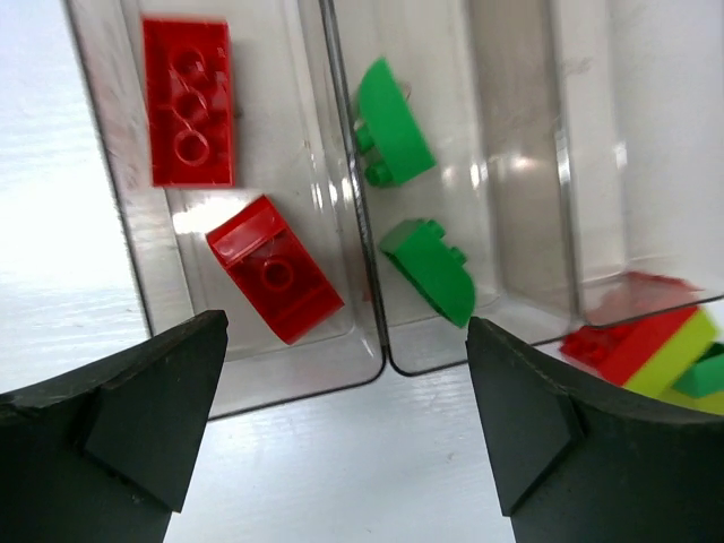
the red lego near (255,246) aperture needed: 1.2 inches
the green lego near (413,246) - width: 1.0 inches
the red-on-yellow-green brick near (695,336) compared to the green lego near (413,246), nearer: the green lego
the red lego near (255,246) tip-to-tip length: 2.2 inches
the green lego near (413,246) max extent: 2.0 inches
